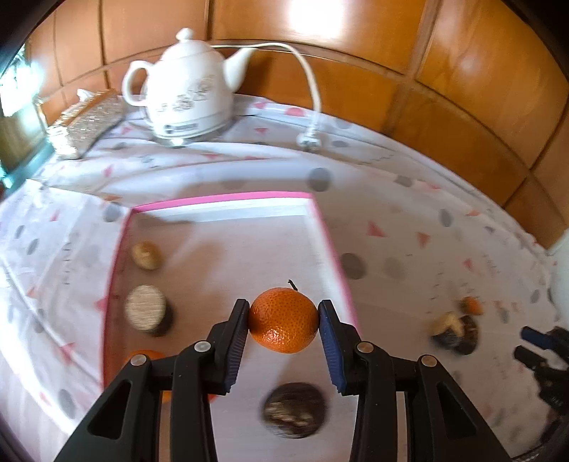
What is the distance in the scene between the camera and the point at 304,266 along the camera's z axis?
0.197 metres

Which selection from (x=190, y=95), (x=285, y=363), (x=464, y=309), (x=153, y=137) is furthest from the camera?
(x=153, y=137)

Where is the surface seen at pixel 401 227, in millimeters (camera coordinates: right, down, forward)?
(155, -26, 256)

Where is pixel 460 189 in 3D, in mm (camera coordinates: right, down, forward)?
(366, -120, 328)

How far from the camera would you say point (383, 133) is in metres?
0.354

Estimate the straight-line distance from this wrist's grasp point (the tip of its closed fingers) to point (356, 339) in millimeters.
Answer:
59

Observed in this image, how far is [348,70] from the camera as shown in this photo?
276 millimetres

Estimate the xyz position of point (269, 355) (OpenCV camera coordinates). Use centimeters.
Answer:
(-1.0, 8.2, 15.1)

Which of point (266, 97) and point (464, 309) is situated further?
point (266, 97)

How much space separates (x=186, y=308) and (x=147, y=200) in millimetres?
149

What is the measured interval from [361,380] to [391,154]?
38.8 centimetres

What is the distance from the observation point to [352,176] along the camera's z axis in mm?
262

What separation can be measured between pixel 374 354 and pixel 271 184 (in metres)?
0.221

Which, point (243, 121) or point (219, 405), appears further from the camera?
point (243, 121)

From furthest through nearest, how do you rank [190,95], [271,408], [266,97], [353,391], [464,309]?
1. [266,97]
2. [190,95]
3. [464,309]
4. [271,408]
5. [353,391]

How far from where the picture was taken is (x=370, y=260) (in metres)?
0.216

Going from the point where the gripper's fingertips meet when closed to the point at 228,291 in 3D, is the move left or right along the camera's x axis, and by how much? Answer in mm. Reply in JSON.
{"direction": "left", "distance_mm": 45}

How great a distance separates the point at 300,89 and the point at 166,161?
0.273 m

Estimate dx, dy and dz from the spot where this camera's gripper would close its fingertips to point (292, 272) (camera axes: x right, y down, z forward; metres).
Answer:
(0.009, -0.013, 0.062)

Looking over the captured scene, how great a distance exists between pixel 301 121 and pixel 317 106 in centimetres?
10.5

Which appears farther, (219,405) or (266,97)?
(266,97)

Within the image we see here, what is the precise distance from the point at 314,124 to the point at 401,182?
0.151 meters

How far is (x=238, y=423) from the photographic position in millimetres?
118

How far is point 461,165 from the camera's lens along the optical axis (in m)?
0.326

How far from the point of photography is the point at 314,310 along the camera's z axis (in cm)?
10.8

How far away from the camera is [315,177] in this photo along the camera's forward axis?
25.7 cm

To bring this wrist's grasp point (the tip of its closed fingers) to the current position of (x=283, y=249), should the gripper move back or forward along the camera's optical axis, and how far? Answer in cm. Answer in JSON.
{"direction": "forward", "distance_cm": 7.5}
